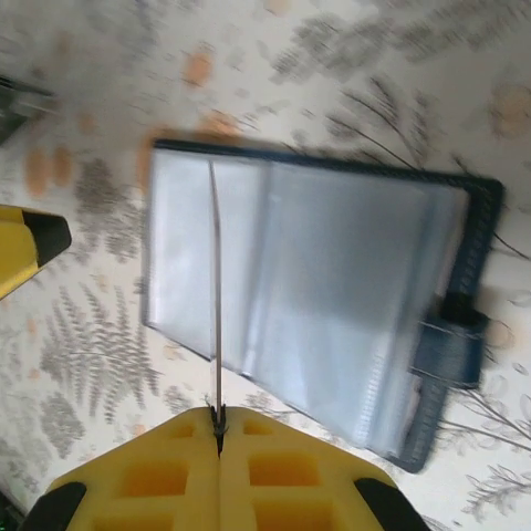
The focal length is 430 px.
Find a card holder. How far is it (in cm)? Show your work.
Position in the image: (343, 293)
Edge pixels: (294, 407), (332, 158)
Apparent size = √((332 − 294)² + (407 − 158)²) = 252 px
Real size ≈ 10.1 cm
Distance from the camera = focal length × real size ÷ apparent size = 430 × 10.1 ÷ 252 = 17.2 cm
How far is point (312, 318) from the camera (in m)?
0.168
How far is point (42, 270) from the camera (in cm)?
34.2
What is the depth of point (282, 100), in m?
0.177
